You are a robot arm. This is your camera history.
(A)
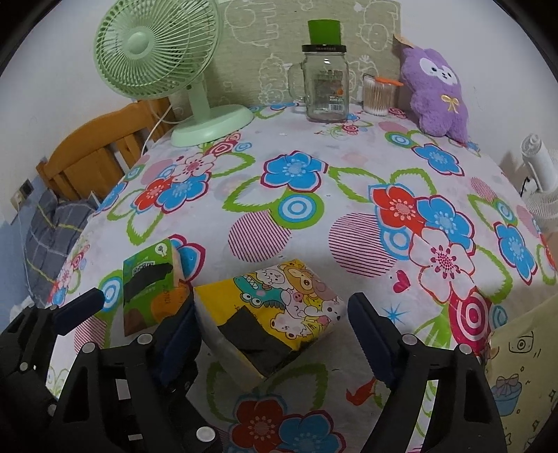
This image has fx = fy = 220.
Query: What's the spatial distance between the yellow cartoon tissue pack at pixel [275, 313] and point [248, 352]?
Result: 0.023 metres
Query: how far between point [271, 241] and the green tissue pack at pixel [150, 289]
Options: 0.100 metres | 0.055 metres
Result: 0.100 metres
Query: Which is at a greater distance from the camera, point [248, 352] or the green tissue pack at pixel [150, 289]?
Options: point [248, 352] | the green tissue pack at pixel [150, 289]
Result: the green tissue pack at pixel [150, 289]
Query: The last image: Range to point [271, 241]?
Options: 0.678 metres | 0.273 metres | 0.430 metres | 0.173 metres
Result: 0.173 metres
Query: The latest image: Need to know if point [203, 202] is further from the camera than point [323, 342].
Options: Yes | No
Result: Yes
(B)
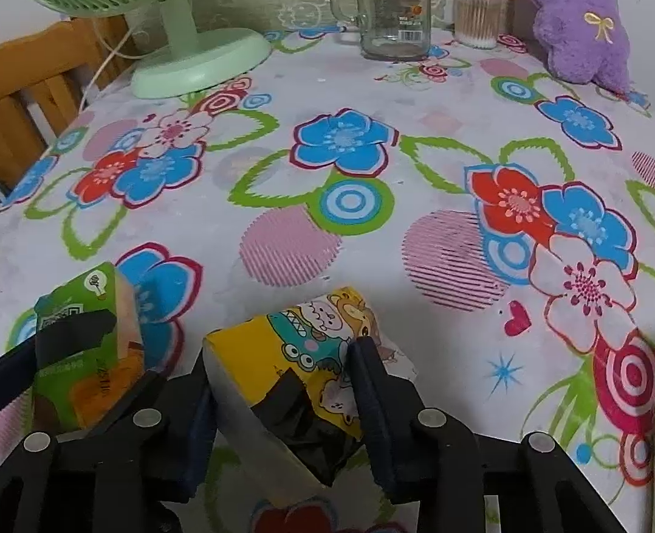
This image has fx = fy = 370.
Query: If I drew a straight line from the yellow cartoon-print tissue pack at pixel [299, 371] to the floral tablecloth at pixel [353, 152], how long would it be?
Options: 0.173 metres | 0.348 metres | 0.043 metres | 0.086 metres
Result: 0.173 metres
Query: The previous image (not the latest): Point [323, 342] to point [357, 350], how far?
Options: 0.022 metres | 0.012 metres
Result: 0.022 metres
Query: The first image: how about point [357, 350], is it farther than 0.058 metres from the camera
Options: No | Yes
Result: Yes
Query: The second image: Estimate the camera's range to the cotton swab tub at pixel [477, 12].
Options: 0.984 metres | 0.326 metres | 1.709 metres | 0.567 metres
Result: 0.326 metres
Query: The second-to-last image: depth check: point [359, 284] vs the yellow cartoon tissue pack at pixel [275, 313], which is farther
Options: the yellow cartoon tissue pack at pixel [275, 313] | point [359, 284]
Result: point [359, 284]
